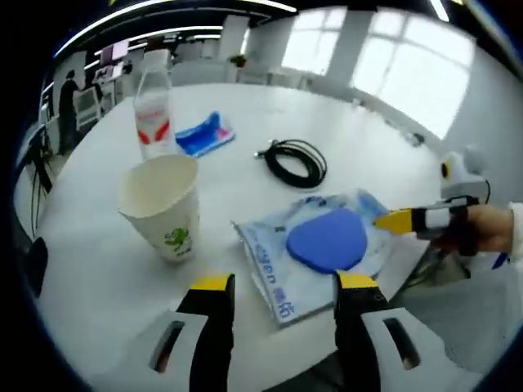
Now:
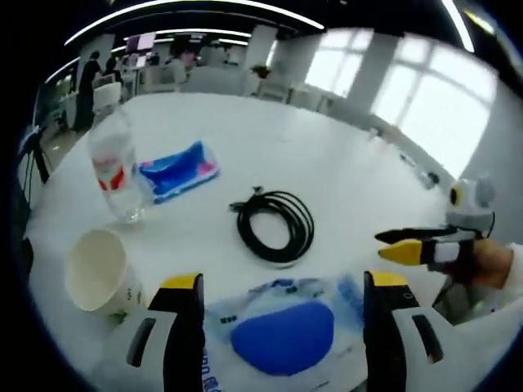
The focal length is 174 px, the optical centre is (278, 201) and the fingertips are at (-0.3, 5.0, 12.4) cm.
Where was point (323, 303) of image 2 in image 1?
[349, 210]
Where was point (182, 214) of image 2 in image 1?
[213, 166]
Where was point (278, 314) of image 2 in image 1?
[317, 220]
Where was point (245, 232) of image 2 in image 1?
[274, 167]
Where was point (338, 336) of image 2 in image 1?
[371, 235]
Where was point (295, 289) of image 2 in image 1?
[325, 202]
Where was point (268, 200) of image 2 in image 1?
[285, 147]
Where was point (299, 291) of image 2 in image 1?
[328, 204]
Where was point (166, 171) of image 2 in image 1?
[191, 136]
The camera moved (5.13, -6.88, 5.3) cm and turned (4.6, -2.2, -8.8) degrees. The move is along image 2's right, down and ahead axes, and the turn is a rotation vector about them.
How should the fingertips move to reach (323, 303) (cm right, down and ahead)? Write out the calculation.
Match in image 1: (349, 210)
Lens distortion: too large to triangulate
Estimated depth ≈ 17.1 cm
Right of the camera ≈ 5.1 cm
Down from the camera ≈ 11.8 cm
From the fingertips = (right, down, depth) − fingertips = (5.1, 11.8, 17.1) − (-0.3, 5.0, 12.4) = (5.4, 6.8, 4.7) cm
Between the fingers? no
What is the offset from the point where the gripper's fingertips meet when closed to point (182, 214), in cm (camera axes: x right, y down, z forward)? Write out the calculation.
Match in image 1: (213, 166)
Lens distortion: too large to triangulate
Estimated depth ≈ 21.5 cm
Right of the camera ≈ -13.4 cm
Down from the camera ≈ 1.9 cm
From the fingertips = (right, down, depth) − fingertips = (-13.4, 1.9, 21.5) − (-0.3, 5.0, 12.4) = (-13.1, -3.1, 9.1) cm
Between the fingers? no
